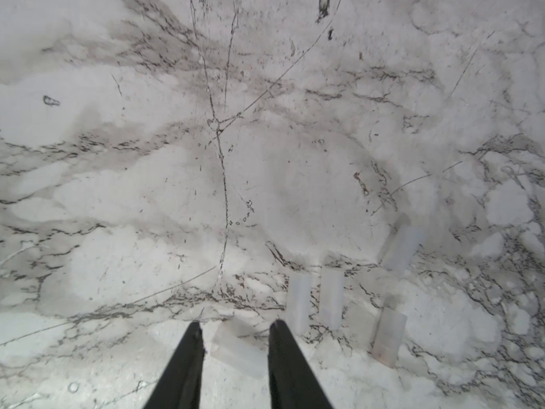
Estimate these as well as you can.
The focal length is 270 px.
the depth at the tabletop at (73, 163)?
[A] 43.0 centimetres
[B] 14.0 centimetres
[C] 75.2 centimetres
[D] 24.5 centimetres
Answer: [B]
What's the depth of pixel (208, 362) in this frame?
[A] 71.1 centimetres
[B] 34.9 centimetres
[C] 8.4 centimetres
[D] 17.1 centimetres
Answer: [D]
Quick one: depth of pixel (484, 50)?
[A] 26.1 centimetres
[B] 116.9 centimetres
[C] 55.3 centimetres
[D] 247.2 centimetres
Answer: [A]
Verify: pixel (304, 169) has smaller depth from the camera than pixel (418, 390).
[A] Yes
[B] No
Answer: [A]
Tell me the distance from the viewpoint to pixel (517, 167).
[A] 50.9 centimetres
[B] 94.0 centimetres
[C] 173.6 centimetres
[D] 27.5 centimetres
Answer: [D]
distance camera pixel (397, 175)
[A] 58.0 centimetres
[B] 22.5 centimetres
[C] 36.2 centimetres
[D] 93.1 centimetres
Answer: [B]
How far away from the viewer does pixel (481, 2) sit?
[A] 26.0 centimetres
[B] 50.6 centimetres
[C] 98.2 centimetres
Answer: [A]
